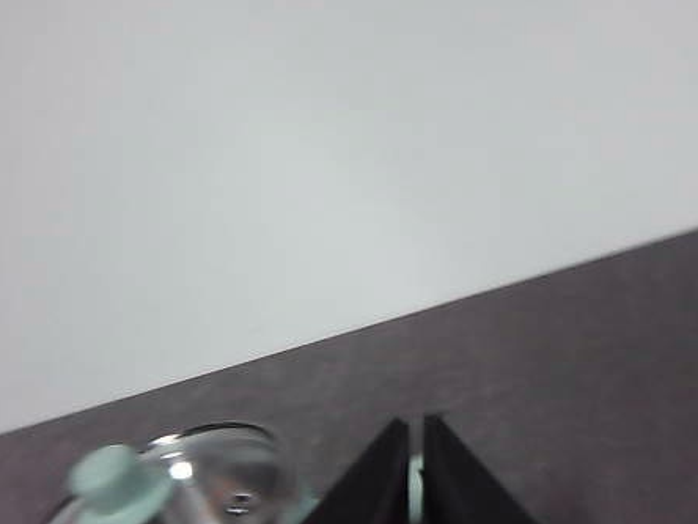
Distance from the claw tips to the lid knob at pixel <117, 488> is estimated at 0.26 m.
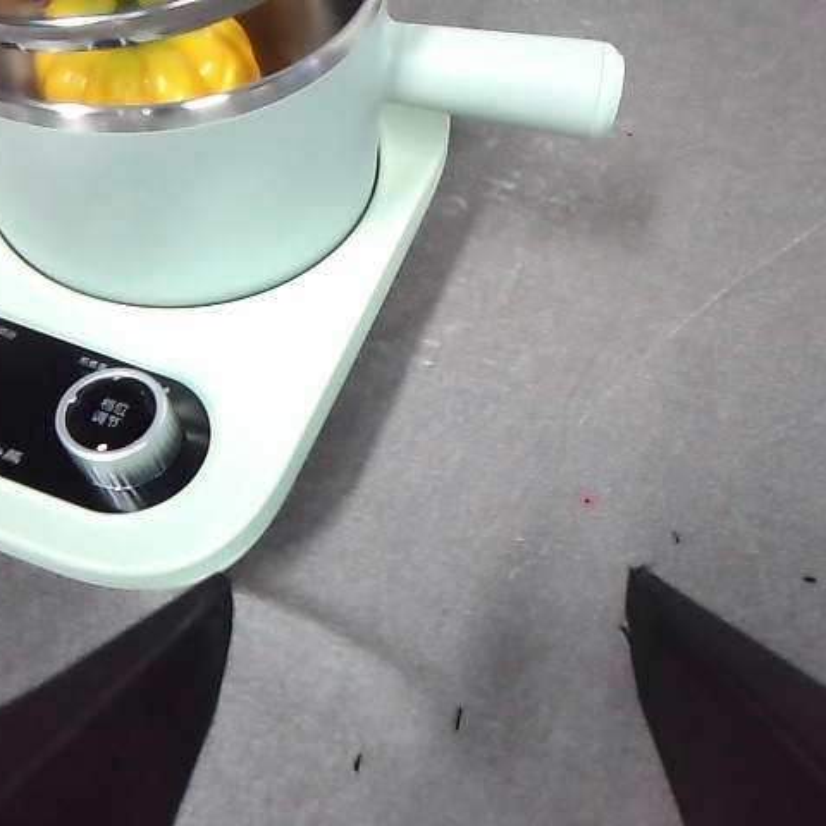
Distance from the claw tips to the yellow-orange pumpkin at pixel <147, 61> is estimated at 0.23 m.
